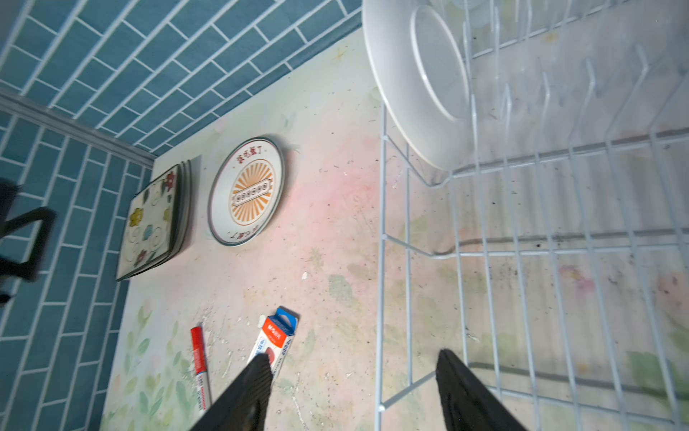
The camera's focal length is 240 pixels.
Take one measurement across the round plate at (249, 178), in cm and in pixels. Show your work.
Actual size ≈ 20.4 cm
Edges: (221, 243), (269, 141)
Size in pixels = √((269 - 221)² + (243 - 141)²) = 113 px
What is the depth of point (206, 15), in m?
0.434
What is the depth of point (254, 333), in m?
0.384
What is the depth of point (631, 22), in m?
0.245
